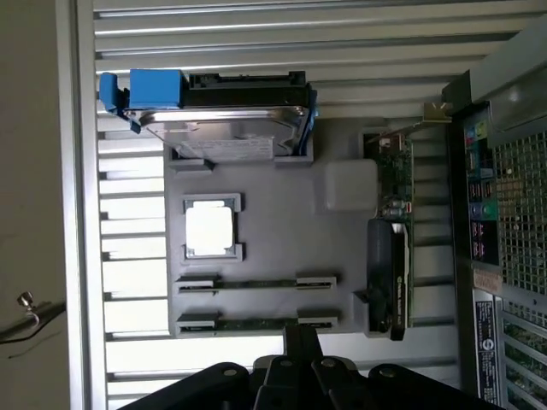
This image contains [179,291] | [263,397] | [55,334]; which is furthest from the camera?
[55,334]

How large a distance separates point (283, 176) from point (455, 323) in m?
0.216

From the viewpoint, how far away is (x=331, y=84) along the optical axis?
1.103 feet

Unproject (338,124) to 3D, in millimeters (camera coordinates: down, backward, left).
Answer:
(-82, -327, -63)

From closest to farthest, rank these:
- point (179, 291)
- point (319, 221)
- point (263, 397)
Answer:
1. point (263, 397)
2. point (179, 291)
3. point (319, 221)

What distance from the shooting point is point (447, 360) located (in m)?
0.328

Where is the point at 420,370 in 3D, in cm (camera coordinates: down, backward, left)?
(15.9, -32.9, -14.6)

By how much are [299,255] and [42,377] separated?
52.43 inches

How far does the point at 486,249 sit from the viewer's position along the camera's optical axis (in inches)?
11.42

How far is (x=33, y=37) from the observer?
4.044ft

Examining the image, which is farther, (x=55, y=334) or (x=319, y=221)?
(x=55, y=334)

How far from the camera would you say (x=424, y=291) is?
331 mm

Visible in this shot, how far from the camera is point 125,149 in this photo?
333 millimetres

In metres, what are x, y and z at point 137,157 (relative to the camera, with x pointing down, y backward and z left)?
(-0.051, -0.333, 0.135)

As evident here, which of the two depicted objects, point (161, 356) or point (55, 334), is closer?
point (161, 356)

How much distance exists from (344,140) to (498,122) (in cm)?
12.7

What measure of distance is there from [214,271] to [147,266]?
0.226ft

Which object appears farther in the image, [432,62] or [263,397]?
[432,62]

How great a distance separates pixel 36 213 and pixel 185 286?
1210 millimetres

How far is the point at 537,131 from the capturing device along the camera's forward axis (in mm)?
229

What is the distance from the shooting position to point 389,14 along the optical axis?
0.336m

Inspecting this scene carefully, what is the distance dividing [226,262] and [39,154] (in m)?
1.244

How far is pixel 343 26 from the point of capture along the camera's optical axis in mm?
337
